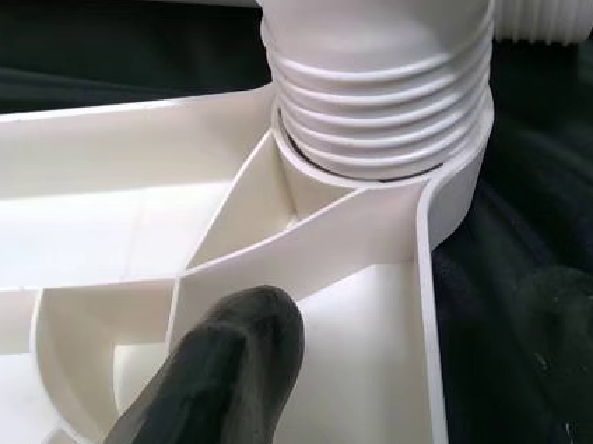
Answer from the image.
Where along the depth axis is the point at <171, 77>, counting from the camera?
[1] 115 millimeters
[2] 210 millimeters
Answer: [2] 210 millimeters
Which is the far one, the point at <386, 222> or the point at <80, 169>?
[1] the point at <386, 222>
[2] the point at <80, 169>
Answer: [2] the point at <80, 169>
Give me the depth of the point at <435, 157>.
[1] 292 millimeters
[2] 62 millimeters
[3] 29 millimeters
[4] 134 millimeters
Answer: [4] 134 millimeters
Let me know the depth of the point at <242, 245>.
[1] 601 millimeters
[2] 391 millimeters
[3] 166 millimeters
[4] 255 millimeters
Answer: [3] 166 millimeters
